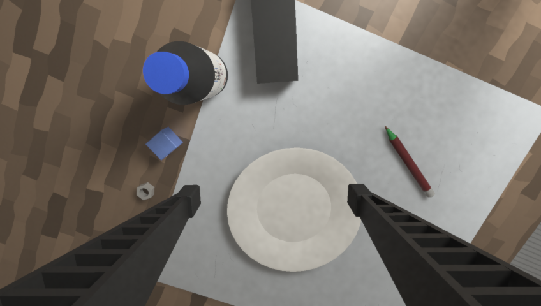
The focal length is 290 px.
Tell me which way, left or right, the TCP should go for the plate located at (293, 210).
right
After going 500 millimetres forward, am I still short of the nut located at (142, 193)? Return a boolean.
false
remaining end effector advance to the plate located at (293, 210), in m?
The plate located at (293, 210) is 0.218 metres ahead.
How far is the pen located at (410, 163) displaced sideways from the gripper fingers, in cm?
Best guess: 17.6 centimetres to the right.
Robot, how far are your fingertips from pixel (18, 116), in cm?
Distance is 39.0 centimetres.
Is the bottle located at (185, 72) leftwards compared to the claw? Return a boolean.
true
